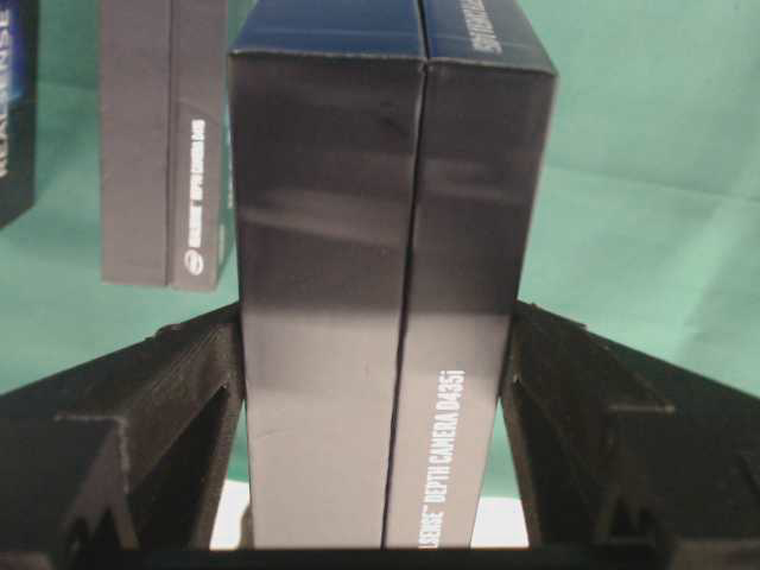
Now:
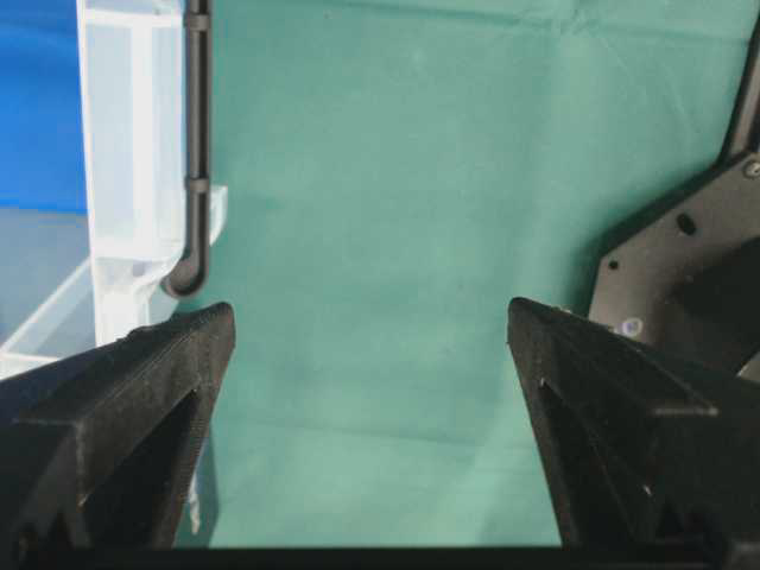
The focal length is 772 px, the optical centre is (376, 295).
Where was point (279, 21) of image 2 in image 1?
out of view
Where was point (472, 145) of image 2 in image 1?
out of view
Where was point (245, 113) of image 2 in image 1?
out of view
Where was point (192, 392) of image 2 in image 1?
on the gripper
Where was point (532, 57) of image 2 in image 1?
out of view
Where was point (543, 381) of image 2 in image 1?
on the gripper
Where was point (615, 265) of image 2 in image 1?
out of view
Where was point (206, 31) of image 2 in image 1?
out of view
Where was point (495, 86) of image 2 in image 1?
out of view
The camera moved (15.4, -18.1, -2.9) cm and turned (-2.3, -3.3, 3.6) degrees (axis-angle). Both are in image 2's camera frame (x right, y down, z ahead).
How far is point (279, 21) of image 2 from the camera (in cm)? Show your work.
Same point in image 1: out of view, so can't triangulate
Estimated depth ≈ 36.8 cm
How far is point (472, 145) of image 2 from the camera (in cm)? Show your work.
Same point in image 1: out of view, so can't triangulate
Estimated depth ≈ 38.9 cm
